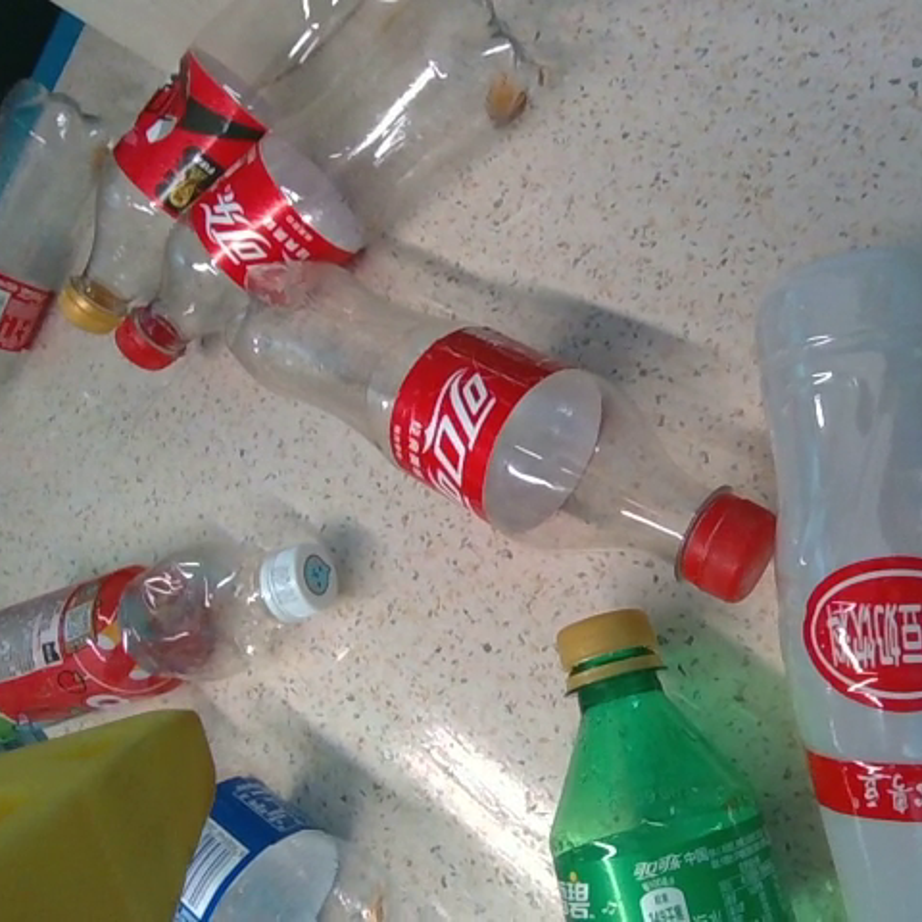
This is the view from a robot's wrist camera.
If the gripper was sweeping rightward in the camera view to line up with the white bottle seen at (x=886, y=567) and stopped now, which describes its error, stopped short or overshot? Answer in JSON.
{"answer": "stopped short"}
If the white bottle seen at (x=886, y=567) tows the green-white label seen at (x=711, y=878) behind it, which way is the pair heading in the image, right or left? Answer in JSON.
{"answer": "right"}
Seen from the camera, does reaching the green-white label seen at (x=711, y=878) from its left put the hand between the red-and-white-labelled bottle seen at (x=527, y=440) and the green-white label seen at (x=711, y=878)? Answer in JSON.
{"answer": "yes"}
